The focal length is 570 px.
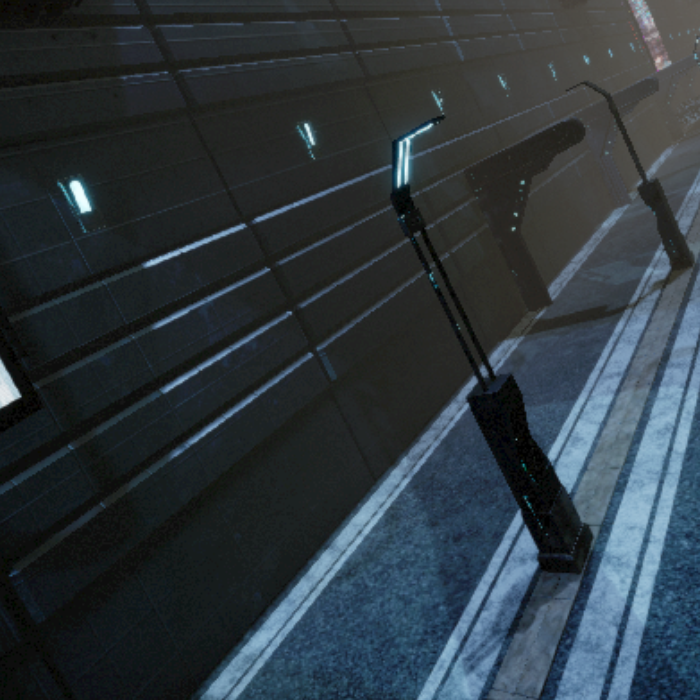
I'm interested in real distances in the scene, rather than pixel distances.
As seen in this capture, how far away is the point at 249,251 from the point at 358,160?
4.77 m

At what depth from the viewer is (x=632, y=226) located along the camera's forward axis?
851 inches

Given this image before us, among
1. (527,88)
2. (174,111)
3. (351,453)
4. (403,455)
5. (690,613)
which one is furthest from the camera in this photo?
(527,88)

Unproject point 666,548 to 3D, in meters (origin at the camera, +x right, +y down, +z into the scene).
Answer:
(3.73, 2.28, 7.00)

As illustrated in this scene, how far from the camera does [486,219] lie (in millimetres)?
17233

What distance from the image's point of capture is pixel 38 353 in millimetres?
8035

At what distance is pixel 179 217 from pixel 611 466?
8.21 m

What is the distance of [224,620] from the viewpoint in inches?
375

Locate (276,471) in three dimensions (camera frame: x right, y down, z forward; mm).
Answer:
(-1280, 2080, 10639)

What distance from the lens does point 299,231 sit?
11.8m

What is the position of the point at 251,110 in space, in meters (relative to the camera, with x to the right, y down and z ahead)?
(-2.10, -5.16, 11.74)

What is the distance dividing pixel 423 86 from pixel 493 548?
13714 mm

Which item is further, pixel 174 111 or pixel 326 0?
pixel 326 0

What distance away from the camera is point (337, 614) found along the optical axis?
9044 mm

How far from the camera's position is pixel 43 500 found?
309 inches

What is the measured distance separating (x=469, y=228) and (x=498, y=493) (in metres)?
9.07

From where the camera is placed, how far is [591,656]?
6.30 m

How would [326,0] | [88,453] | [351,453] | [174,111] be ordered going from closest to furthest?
[88,453] < [174,111] < [351,453] < [326,0]

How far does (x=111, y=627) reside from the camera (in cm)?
841

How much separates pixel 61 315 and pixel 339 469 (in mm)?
5844

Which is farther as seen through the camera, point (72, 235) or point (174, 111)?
point (174, 111)

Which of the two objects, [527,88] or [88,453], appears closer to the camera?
[88,453]

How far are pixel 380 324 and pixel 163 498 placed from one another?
596cm
